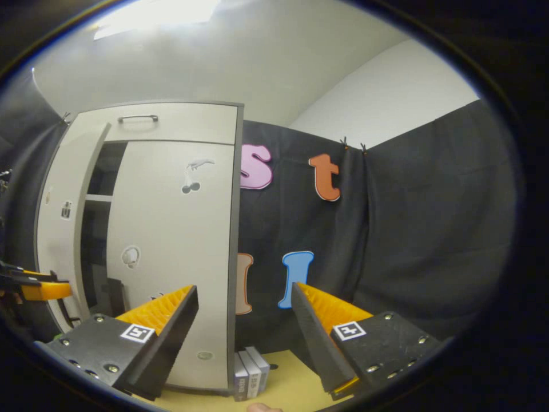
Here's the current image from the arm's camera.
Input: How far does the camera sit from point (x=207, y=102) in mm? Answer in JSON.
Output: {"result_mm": 392}
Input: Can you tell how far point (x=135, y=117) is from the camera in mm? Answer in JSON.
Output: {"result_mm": 303}
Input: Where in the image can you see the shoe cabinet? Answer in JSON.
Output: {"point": [174, 122]}
